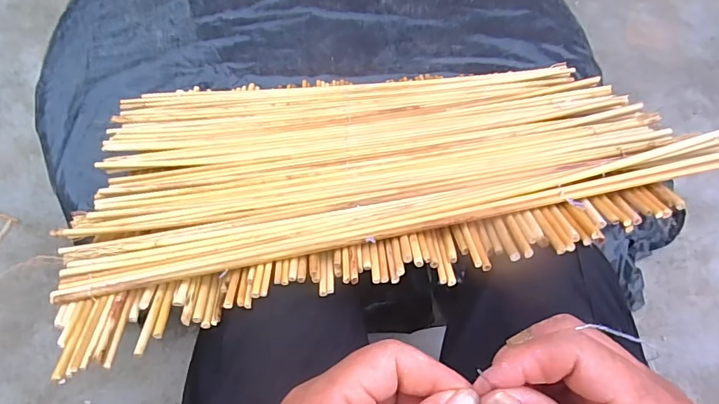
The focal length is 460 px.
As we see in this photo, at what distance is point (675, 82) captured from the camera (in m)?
1.151

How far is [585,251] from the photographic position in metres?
0.389

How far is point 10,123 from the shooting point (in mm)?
1024

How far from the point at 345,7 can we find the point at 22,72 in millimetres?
803

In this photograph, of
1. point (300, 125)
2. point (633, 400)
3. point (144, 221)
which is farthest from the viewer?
point (300, 125)

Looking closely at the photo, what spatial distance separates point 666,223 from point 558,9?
0.465m

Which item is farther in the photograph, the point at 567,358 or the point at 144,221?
the point at 144,221

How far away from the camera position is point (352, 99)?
0.689 m

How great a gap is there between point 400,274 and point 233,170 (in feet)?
0.876

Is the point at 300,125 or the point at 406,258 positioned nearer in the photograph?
the point at 406,258

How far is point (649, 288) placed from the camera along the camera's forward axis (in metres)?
0.892

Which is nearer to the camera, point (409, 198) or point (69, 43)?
point (409, 198)

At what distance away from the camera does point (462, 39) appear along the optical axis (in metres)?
0.822

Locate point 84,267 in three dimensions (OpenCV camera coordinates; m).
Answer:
(-0.288, 0.069, 0.474)

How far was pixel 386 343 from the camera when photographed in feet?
0.644

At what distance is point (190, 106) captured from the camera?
0.687 metres

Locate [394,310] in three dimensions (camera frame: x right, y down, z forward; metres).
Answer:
(0.048, 0.148, 0.619)

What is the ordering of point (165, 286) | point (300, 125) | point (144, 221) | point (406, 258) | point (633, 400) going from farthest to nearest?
point (300, 125) → point (144, 221) → point (165, 286) → point (406, 258) → point (633, 400)

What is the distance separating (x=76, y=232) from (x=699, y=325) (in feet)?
3.411

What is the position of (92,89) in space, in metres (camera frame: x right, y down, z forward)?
(-0.444, -0.185, 0.772)

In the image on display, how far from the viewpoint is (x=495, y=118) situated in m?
0.583

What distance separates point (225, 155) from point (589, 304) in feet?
1.450

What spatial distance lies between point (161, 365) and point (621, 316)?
71.7 cm
